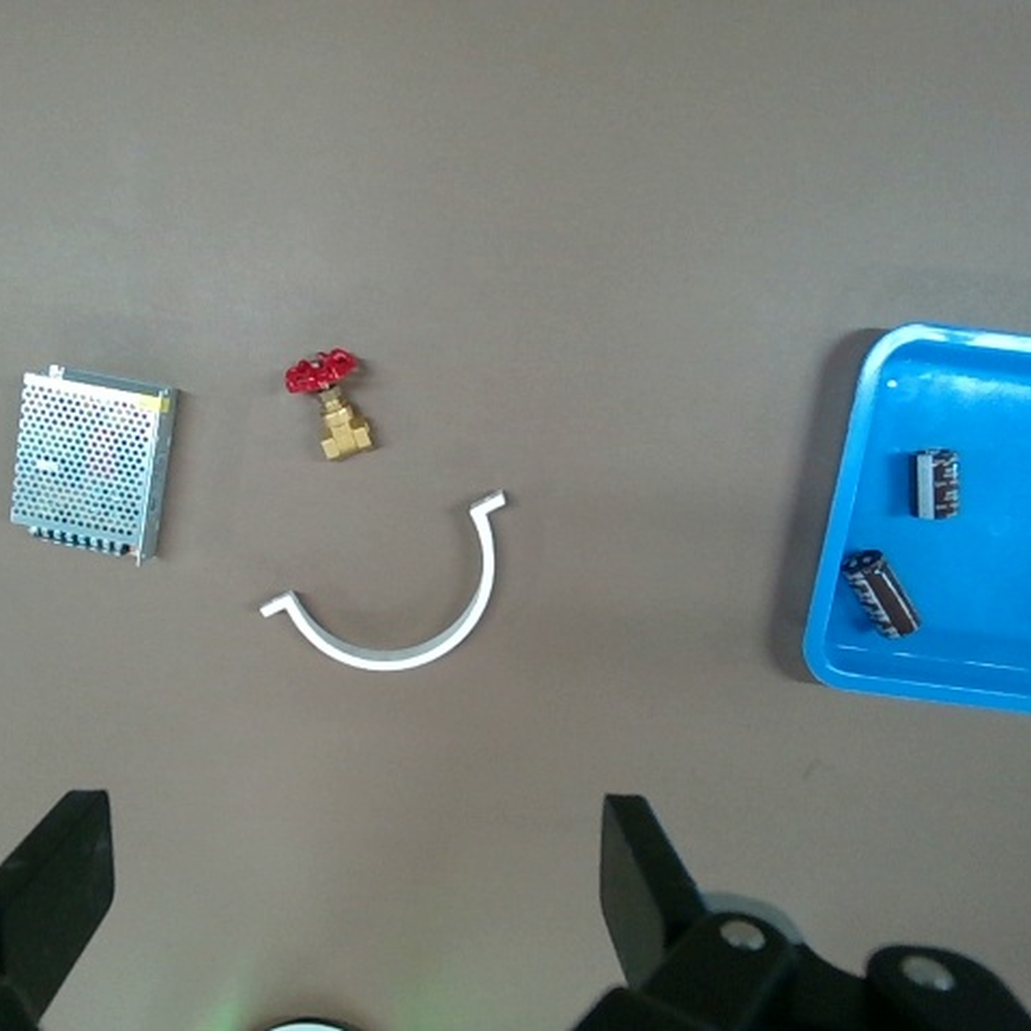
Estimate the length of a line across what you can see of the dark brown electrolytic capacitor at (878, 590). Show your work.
True size ≈ 6.9 cm
Opposite edges: (857, 555), (906, 635)
Size in pixels = √((906 − 857)² + (635 − 555)²) = 94 px
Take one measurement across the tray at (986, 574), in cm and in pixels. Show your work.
True size ≈ 26.4 cm
Opposite edges: (943, 701), (988, 330)
Size in pixels = √((988 − 943)² + (701 − 330)²) = 374 px
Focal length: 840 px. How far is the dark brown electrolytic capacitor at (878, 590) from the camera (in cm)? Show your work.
Distance = focal length × true size / size in pixels = 840 × 6.9 / 94 = 61.7 cm
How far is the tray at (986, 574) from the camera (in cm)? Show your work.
Distance = focal length × true size / size in pixels = 840 × 26.4 / 374 = 59.3 cm
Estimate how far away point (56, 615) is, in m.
0.655
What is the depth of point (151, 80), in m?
0.582
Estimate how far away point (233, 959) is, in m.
0.701
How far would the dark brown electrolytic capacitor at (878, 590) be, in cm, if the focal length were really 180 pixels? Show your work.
Distance = focal length × true size / size in pixels = 180 × 6.9 / 94 = 13.2 cm
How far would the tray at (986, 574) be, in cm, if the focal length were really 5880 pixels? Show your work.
Distance = focal length × true size / size in pixels = 5880 × 26.4 / 374 = 415.1 cm
